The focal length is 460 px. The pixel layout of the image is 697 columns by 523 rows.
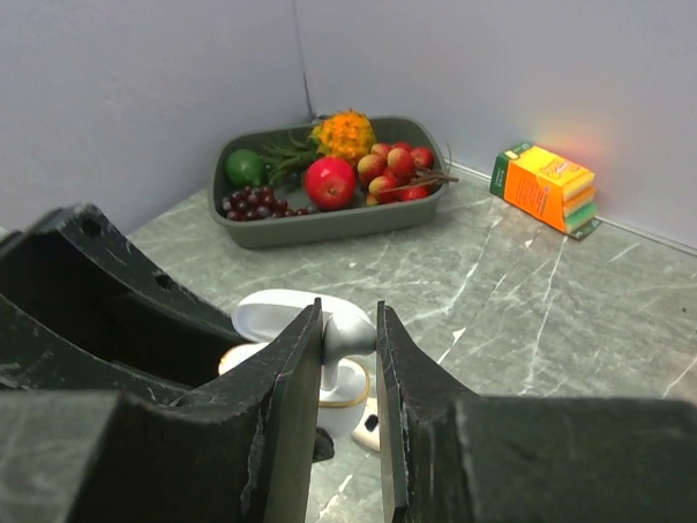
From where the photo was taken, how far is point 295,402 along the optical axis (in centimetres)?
7.4

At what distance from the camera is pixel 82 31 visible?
1.930 ft

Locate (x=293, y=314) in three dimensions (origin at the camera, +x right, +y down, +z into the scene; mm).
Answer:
(-20, 20, 168)

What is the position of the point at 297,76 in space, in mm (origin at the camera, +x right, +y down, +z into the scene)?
(-102, -368, 905)

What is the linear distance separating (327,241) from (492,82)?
0.350m

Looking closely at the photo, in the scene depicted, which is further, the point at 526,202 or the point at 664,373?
the point at 526,202

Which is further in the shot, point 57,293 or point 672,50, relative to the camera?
point 672,50

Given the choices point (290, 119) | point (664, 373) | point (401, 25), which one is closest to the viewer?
point (664, 373)

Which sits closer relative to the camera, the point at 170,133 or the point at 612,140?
the point at 612,140

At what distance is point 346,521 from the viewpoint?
15.38 inches

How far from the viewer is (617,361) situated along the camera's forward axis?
496mm

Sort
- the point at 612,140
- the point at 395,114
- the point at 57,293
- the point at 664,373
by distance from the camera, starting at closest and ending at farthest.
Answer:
the point at 57,293, the point at 664,373, the point at 612,140, the point at 395,114

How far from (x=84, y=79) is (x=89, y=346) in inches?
22.88

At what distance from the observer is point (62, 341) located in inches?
5.50

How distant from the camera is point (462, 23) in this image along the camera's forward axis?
655 mm

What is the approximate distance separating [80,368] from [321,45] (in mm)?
833

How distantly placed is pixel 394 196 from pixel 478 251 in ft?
0.470

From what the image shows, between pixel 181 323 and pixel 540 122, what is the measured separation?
650mm

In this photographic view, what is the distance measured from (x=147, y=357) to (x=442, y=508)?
18.4 cm

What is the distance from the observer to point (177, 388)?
151 mm

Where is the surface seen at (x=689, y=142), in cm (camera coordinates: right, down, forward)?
(43.0, -15.0, 55.0)

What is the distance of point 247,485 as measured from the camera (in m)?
0.048

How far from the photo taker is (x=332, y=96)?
0.911m
